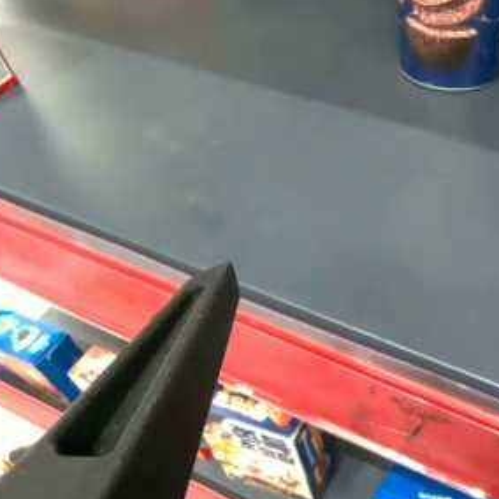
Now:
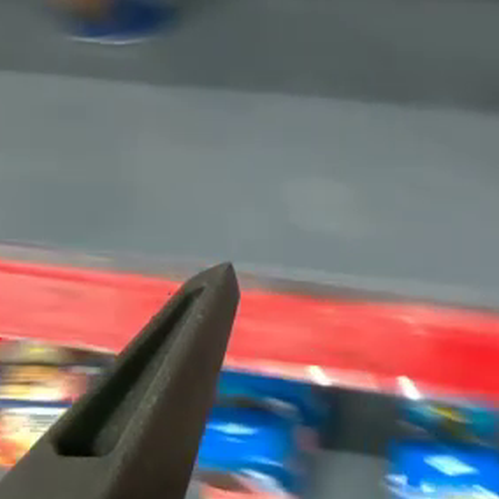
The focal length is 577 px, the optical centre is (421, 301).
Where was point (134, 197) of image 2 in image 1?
[486, 298]
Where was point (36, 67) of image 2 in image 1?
[370, 109]
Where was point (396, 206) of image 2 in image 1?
out of view
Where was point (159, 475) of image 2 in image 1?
on the gripper
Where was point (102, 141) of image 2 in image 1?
[445, 216]
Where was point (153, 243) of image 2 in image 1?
out of view
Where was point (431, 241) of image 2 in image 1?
out of view
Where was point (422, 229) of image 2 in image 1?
out of view
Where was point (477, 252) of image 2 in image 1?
out of view
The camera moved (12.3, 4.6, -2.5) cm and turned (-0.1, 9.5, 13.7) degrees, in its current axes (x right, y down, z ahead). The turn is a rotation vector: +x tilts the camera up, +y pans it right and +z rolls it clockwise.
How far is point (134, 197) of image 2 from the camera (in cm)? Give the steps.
Match in image 1: (486, 298)
Lens distortion: small
With the camera's turn undone = (486, 298) rotated by (0.1, -9.5, -13.7) degrees = (388, 293)
Parallax in x = 388 − 134 = 254 px
Pixels from centre = 388 − 421 = -33 px
Depth = (focal length × move right − pixels from centre × move ahead) / parallax = (577 × 12.3 − (-33) × (-2.5)) / 254 = (7097.1 − 82.5) / 254 = 7014.6 / 254 = 27.6 cm
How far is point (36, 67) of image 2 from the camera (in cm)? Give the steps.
Match in image 1: (370, 109)
Lens distortion: small
With the camera's turn undone = (370, 109) rotated by (0.1, -9.5, -13.7) degrees = (226, 131)
Parallax in x = 226 − 36 = 190 px
Pixels from centre = 226 − 421 = -195 px
Depth = (focal length × move right − pixels from centre × move ahead) / parallax = (577 × 12.3 − (-195) × (-2.5)) / 190 = (7097.1 − 487.5) / 190 = 6609.6 / 190 = 34.8 cm
